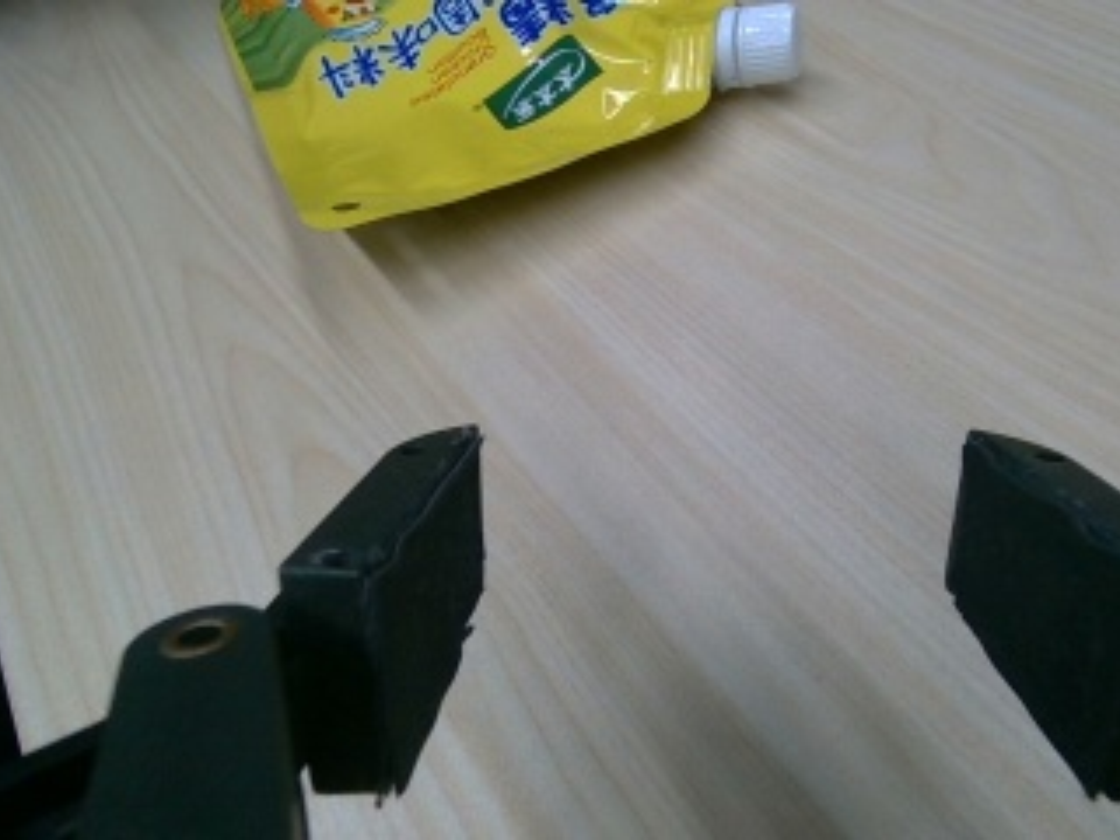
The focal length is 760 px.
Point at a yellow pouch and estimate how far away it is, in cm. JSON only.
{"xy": [425, 96], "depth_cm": 22.7}
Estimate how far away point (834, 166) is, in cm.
20.2
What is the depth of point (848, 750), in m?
0.123
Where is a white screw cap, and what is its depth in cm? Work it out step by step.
Pixel: (761, 50)
Endpoints: (719, 49), (799, 42)
Size in the image = √((799 - 719)² + (49 - 42)²) = 80 px
Actual size ≈ 2.2 cm
Distance from the camera = focal length × actual size / size in the image = 760 × 2.2 / 80 = 20.9 cm
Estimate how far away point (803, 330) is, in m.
0.173
